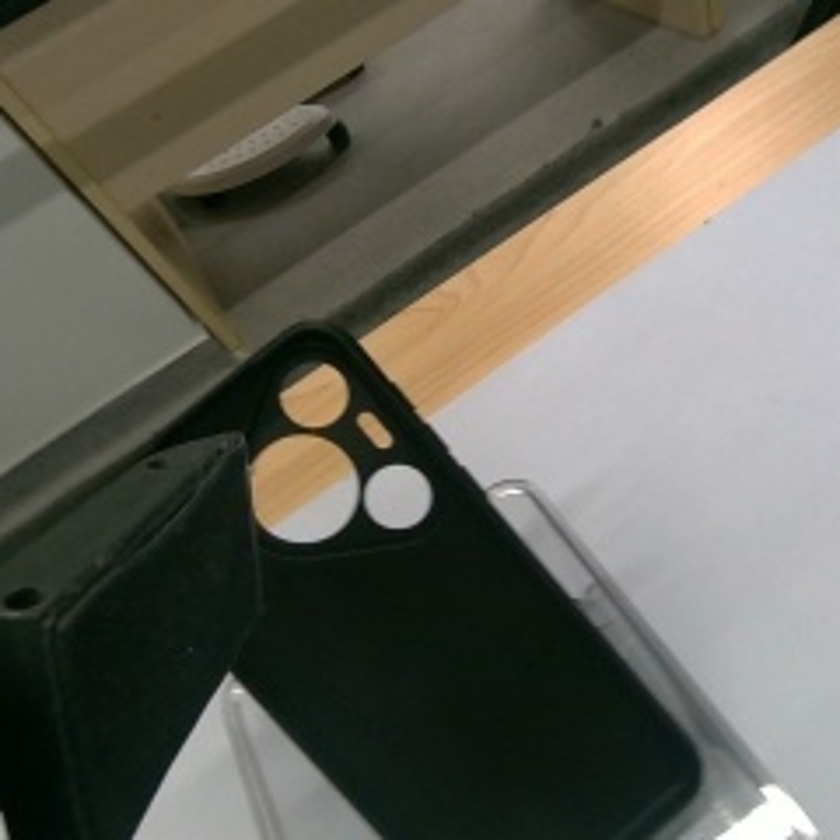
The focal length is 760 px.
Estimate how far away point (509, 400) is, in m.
0.327
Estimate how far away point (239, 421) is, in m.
0.198
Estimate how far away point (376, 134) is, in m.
1.753
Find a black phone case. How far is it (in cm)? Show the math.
Pixel: (428, 666)
Opposite edges: (288, 732), (520, 540)
Apparent size = √((520 − 288)² + (732 − 540)²) = 301 px
Actual size ≈ 7.9 cm
Distance = focal length × actual size / apparent size = 760 × 7.9 / 301 = 19.9 cm
